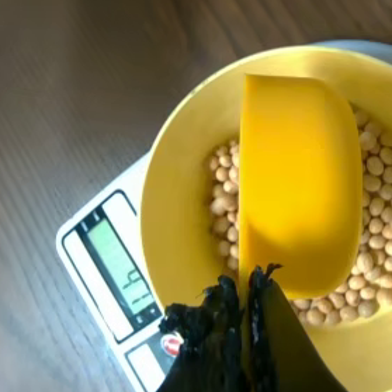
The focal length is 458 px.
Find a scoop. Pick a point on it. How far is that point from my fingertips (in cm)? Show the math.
Where the fingertips would meet: pixel (229, 325), depth: about 9.5 cm
Scoop: pixel (298, 181), depth: about 11.8 cm
Forward = object depth - fingertip depth = 11.8 - 9.5 = 2.3 cm
Right of the fingertips: about 1.8 cm
Down from the fingertips: about -2.9 cm
Distance = sqrt(forward^2 + right^2 + down^2) = sqrt(2.3^2 + 1.8^2 + (-2.9)^2) = 4.1 cm
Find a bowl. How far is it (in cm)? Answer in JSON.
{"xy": [180, 174], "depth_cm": 18.2}
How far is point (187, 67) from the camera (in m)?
0.255
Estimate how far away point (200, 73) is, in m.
0.253
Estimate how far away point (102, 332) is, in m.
0.268
